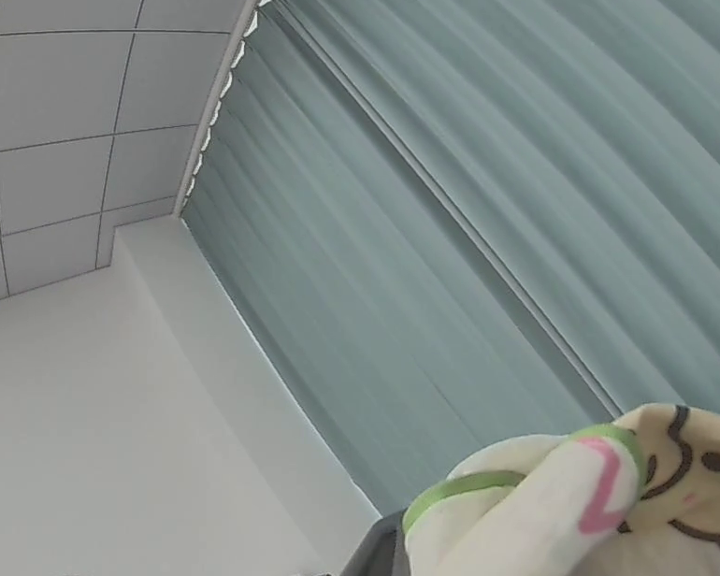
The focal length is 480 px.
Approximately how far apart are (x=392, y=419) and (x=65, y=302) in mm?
2200

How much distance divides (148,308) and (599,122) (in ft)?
8.78

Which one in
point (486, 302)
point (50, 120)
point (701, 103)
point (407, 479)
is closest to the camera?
point (701, 103)

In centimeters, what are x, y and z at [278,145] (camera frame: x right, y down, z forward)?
(-41.3, -70.0, 233.8)

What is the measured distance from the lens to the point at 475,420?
197.0 centimetres

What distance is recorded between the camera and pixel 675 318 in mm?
1287

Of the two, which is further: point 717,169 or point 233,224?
point 233,224

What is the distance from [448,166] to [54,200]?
2.13 meters

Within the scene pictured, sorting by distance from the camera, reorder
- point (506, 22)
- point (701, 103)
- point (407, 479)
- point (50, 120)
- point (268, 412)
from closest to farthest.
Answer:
point (701, 103) → point (506, 22) → point (50, 120) → point (407, 479) → point (268, 412)

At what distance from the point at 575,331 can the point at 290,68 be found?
1.69m

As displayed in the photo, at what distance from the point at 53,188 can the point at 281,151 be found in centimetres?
127.1

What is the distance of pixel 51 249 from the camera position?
8.921ft

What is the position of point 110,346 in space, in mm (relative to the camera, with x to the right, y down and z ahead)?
(-1562, 371, 2883)

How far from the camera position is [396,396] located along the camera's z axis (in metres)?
2.27

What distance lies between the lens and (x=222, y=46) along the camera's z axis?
2297mm

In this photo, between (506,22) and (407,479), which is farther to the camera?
(407,479)

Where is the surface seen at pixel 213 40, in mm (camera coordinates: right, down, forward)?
(-759, -1227, 2233)

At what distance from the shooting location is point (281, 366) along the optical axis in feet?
9.39

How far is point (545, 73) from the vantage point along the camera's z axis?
1344 mm

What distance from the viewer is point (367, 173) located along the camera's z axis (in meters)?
1.98

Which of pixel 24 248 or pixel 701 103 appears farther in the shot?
pixel 24 248

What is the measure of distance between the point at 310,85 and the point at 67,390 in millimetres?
2192

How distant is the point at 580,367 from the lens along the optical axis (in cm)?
154.2
